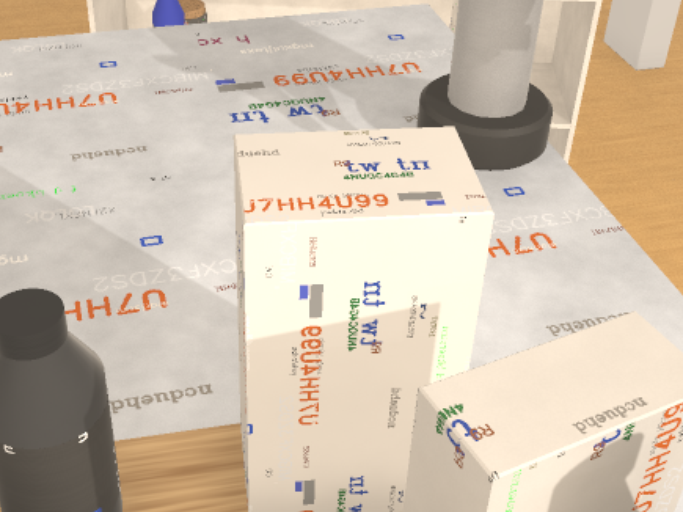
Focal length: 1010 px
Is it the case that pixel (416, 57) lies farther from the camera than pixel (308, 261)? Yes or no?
Yes.
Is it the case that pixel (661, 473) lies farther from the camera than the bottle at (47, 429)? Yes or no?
No.
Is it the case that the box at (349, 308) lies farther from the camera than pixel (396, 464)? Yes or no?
No.
